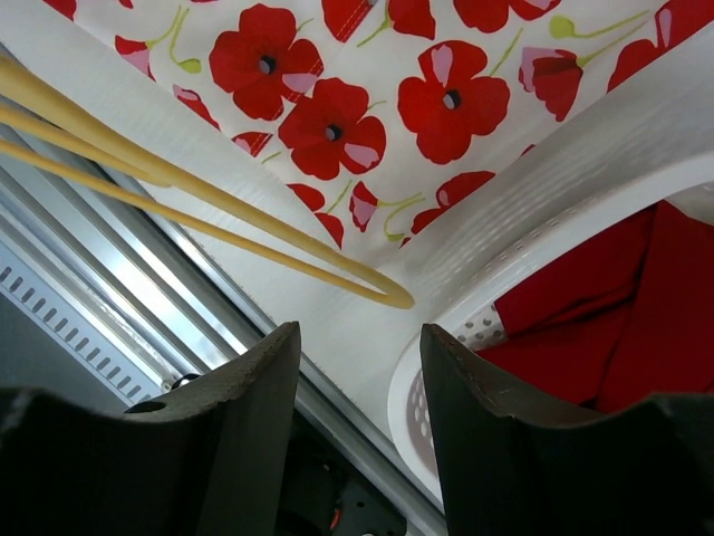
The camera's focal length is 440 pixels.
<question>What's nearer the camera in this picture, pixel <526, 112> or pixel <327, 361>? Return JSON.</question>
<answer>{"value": "pixel <526, 112>"}</answer>
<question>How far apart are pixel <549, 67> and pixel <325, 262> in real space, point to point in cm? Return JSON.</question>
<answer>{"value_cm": 18}</answer>
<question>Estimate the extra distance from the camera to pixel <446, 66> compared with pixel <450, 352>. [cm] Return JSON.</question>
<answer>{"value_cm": 13}</answer>
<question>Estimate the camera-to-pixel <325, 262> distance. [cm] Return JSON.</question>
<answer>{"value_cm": 30}</answer>
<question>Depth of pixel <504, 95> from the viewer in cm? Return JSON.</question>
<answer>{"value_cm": 23}</answer>
